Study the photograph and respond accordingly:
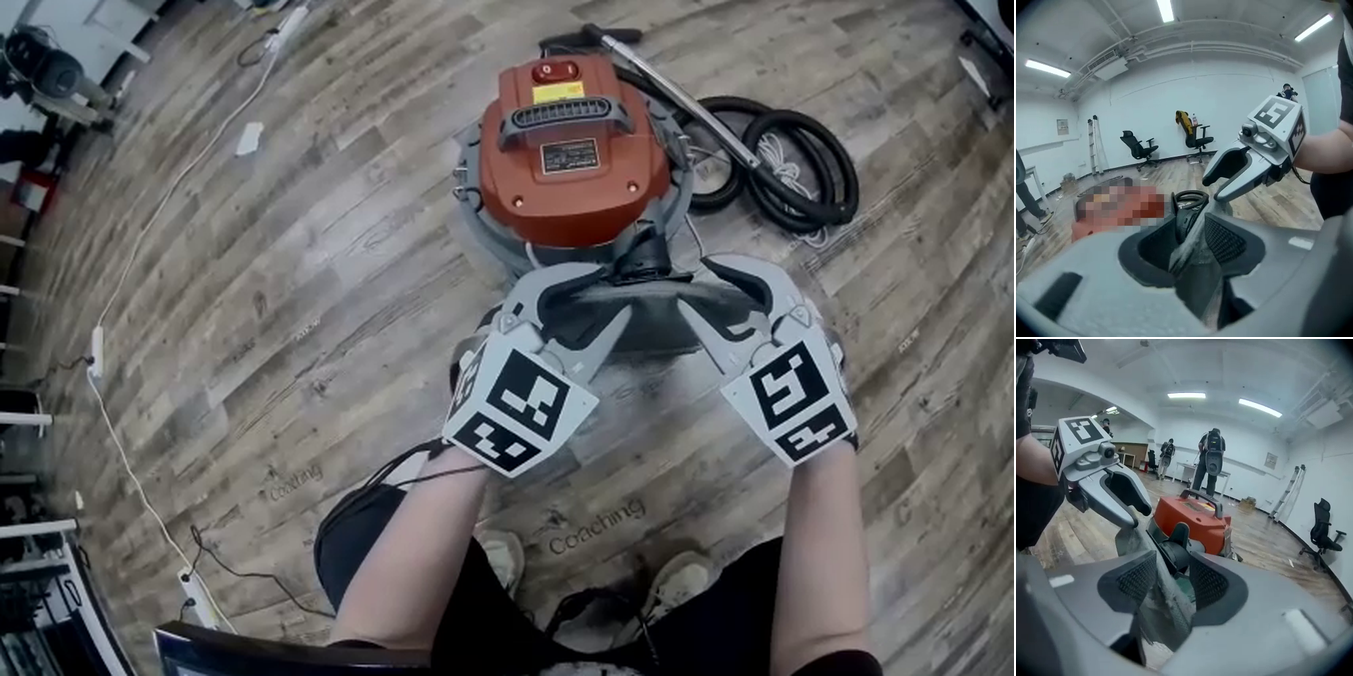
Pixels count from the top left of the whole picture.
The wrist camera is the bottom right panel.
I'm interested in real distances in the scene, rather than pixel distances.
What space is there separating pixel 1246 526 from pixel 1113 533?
81.75 inches

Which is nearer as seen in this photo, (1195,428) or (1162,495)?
(1162,495)

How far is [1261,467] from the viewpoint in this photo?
11.177 ft

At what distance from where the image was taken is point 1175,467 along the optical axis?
415.3 centimetres

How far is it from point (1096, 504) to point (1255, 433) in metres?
5.172

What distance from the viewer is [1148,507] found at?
15.4cm

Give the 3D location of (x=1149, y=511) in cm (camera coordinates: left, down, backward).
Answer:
(5.7, 0.6, -15.6)

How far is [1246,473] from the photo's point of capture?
12.106 feet

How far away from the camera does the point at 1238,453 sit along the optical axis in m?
3.512

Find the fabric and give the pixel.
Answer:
(1164, 602)

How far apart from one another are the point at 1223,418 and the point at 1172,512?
5020 mm

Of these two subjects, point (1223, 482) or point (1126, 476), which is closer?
point (1126, 476)

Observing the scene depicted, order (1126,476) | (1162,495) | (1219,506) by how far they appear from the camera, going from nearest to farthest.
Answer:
(1126,476) → (1219,506) → (1162,495)

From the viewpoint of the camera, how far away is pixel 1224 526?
0.260 metres

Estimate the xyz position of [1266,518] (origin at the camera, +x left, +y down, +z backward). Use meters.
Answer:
(-2.919, 0.404, -3.041)

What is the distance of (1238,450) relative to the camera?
3.474 metres

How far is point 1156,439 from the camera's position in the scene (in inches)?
161.66

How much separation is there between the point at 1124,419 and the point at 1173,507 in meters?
6.550
